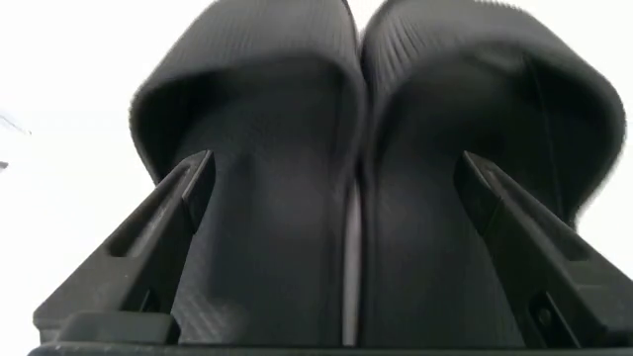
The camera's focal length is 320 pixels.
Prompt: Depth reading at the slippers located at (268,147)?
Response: That's 14.7cm.

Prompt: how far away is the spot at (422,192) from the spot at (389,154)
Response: Estimated: 2.2cm.

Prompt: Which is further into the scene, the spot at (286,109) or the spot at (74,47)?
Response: The spot at (74,47).

